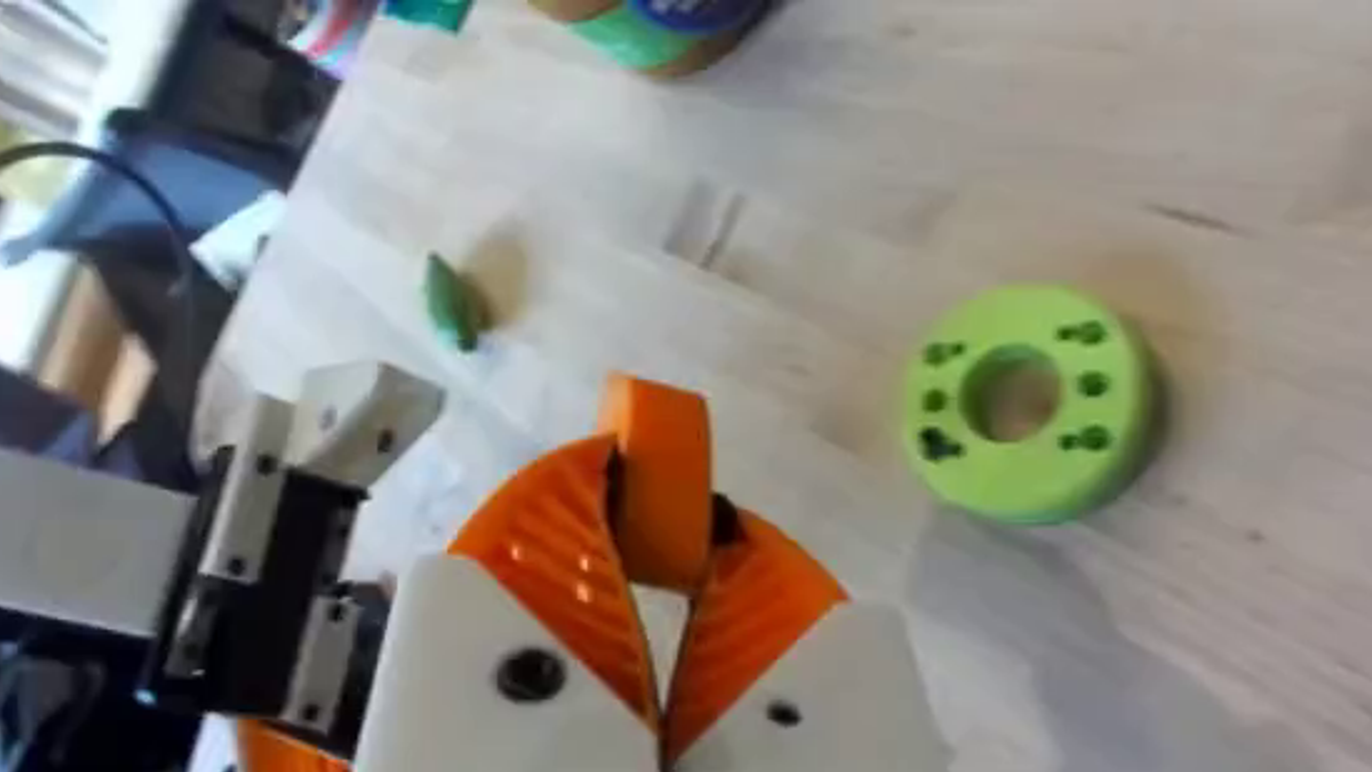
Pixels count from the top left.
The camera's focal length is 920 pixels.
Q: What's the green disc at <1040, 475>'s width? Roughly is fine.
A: A gripper closing on the green disc at <1040, 475> needs an opening of about 9cm.
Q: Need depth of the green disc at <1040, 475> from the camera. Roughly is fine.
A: The scene depth at the green disc at <1040, 475> is 31cm.
